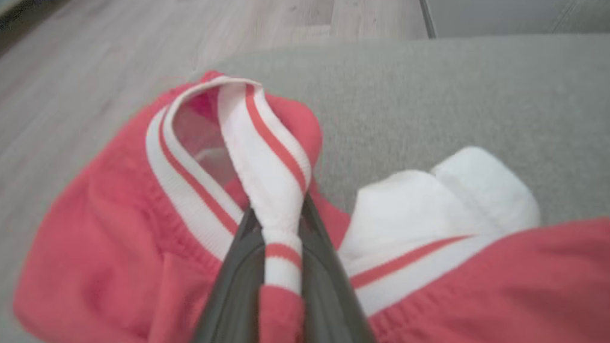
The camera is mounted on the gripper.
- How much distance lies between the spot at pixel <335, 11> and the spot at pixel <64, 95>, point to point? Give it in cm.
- 100.7 centimeters.
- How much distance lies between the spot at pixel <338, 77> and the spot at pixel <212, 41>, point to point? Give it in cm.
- 98.2 centimeters.
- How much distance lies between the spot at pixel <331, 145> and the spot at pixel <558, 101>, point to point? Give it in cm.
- 13.0 centimeters.
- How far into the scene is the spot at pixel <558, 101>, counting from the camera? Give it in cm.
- 17.1 centimeters.
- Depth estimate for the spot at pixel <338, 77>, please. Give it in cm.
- 21.9 centimeters.
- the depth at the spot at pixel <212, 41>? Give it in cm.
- 103.9 centimeters.
